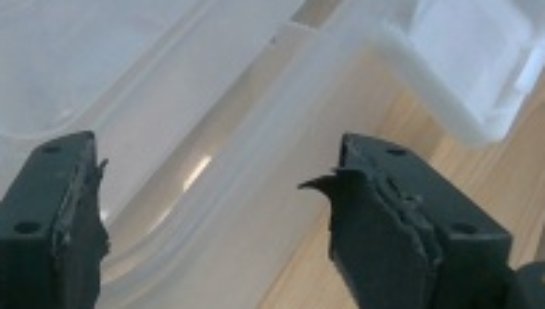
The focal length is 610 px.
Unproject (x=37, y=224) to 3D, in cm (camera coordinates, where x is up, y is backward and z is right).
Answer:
(-0.9, -7.7, -3.1)

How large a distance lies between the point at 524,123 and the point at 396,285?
0.207 meters

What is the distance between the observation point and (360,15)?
0.551 feet

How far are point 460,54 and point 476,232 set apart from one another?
0.124m

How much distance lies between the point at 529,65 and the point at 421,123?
0.248ft

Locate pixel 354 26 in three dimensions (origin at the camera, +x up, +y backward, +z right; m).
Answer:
(0.034, -0.168, 0.021)

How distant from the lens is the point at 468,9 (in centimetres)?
20.1

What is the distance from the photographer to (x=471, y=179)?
0.829 feet

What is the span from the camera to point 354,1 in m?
0.169

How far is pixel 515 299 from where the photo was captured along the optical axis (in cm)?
7.6

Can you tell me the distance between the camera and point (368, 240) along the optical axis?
0.096m

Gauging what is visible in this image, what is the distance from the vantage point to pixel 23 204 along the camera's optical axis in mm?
82

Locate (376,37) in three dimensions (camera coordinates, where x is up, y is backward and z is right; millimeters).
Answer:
(31, -172, 27)

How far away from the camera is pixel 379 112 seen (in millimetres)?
263

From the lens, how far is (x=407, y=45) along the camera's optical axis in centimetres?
17.2

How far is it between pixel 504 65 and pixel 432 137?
6.6 centimetres

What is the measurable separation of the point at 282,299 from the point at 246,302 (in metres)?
0.017
